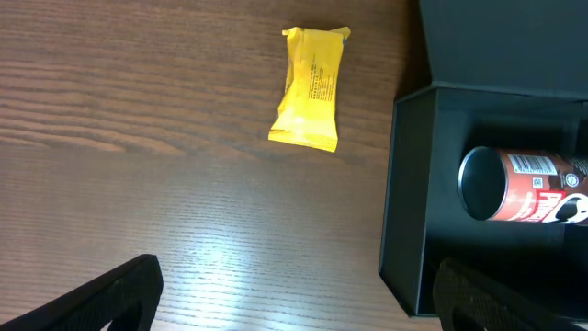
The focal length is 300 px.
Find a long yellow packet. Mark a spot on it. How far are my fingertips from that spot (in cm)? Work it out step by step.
Where the fingertips would meet: at (293, 271), depth ≈ 9.5 cm
Long yellow packet: at (303, 127), depth ≈ 27.7 cm
Forward = object depth - fingertip depth = 27.7 - 9.5 = 18.2 cm
Right of the fingertips ≈ 0.8 cm
Down from the fingertips ≈ -7.0 cm
Total distance = √(forward² + right² + down²) = √(18.2² + 0.8² + (-7.0)²) = 19.5 cm
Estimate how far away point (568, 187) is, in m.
0.243
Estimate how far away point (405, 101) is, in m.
0.277
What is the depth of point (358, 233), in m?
0.310
